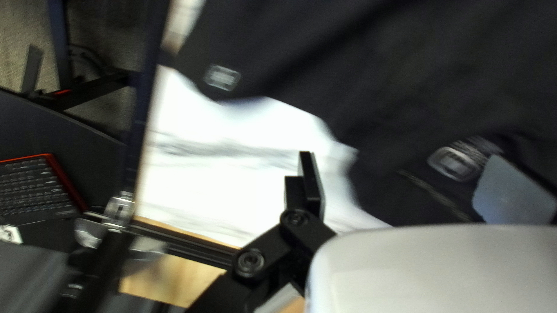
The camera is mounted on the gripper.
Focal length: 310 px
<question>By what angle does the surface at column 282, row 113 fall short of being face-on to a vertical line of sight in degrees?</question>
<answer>~0°</answer>
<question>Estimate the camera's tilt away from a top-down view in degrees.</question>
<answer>~33°</answer>
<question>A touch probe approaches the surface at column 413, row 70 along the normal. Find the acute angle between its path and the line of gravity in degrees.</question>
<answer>~1°</answer>
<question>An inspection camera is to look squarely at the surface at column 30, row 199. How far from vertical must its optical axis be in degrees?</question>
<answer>~2°</answer>
